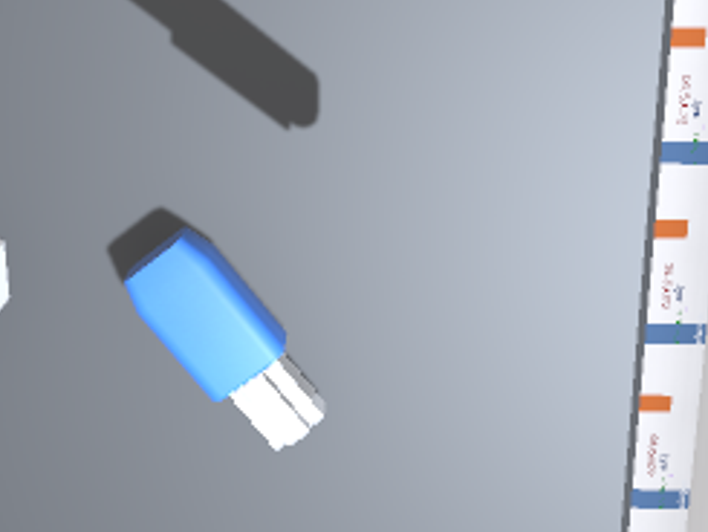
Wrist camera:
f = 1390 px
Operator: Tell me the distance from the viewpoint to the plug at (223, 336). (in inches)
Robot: 9.8
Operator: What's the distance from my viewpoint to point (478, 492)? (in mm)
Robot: 273
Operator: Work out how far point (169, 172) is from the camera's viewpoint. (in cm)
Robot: 25.5
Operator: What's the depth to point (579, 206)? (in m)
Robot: 0.256
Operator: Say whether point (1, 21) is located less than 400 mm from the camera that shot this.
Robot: yes
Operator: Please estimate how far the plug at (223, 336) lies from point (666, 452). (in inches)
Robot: 38.8
